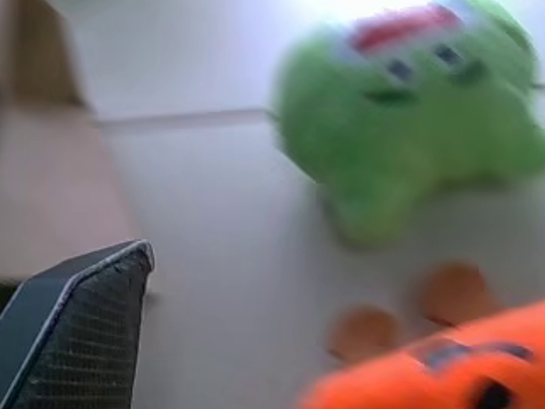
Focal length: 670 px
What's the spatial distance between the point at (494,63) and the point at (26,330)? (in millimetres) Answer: 183 mm.
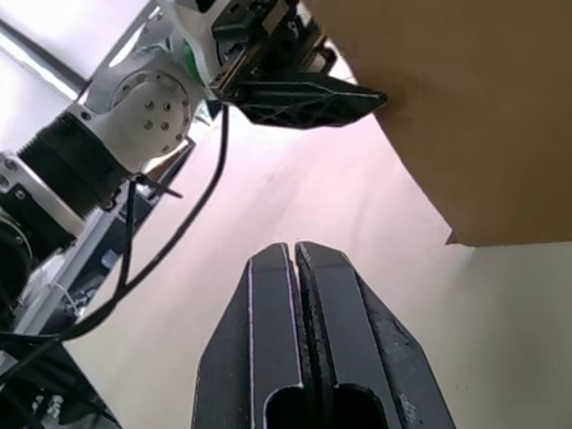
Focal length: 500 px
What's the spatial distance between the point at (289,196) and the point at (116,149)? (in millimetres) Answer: 181 mm.
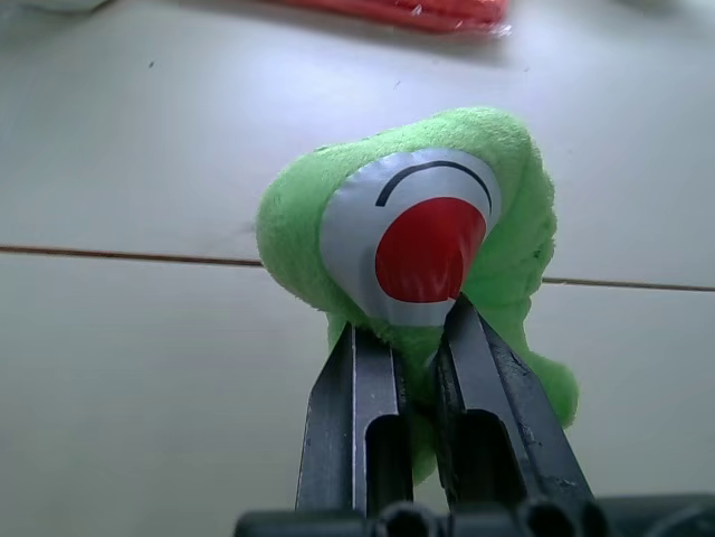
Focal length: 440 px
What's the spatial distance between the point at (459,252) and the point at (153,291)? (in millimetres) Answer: 118 mm.
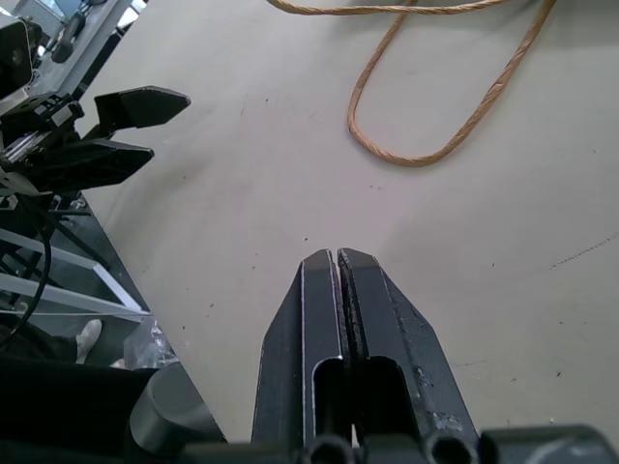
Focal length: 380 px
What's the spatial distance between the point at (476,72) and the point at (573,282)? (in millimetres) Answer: 94 mm.
